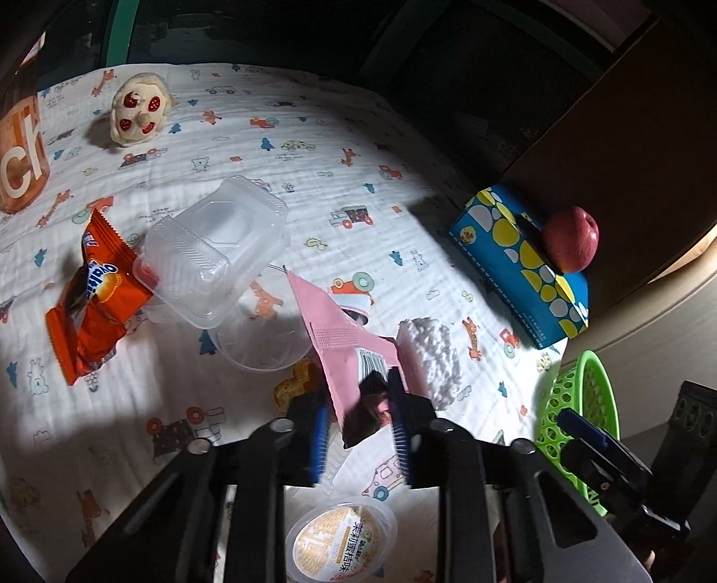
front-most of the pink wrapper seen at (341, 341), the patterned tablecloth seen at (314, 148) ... The pink wrapper
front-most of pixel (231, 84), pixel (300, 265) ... Pixel (300, 265)
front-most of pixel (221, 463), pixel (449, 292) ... Pixel (221, 463)
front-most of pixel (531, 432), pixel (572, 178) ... Pixel (531, 432)
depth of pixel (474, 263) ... 34.2 centimetres
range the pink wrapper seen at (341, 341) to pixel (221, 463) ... 6.8 centimetres
